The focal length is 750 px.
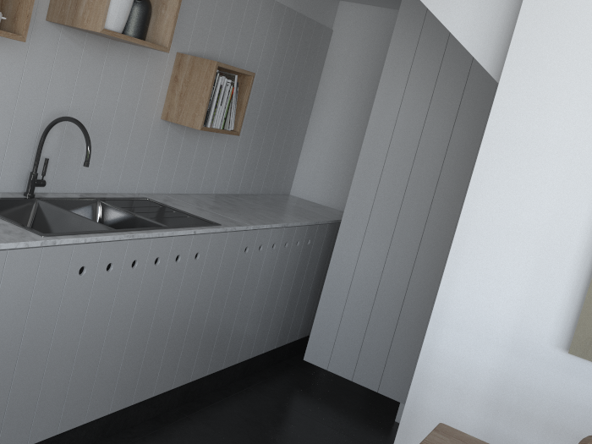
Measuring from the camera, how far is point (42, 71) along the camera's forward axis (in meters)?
2.88

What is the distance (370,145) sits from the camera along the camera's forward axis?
4197 mm

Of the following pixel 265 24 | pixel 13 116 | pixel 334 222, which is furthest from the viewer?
pixel 334 222

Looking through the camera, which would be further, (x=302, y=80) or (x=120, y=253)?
(x=302, y=80)

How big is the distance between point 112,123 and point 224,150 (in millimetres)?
1082

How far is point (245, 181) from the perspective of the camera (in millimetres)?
4705

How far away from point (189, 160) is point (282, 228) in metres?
0.63

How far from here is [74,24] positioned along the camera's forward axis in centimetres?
275

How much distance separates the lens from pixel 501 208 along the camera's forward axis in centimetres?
274

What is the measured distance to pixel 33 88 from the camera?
2859 millimetres

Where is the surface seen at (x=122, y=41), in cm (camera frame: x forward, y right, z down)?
(315, -76, -78)

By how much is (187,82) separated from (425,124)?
4.30ft

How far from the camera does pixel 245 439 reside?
3.45m

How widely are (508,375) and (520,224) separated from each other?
530mm

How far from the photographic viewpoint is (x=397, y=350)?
13.7ft

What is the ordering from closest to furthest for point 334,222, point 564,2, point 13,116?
point 564,2 < point 13,116 < point 334,222

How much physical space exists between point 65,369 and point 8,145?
2.96 ft

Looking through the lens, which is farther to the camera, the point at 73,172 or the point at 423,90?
the point at 423,90

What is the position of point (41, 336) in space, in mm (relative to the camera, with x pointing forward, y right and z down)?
(2497, -861, 390)

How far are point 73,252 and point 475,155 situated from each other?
2270 millimetres

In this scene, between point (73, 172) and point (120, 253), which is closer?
point (120, 253)

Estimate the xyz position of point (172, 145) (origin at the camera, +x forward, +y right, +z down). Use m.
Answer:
(3.85, -0.65, -0.40)

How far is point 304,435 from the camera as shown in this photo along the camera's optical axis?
367 cm
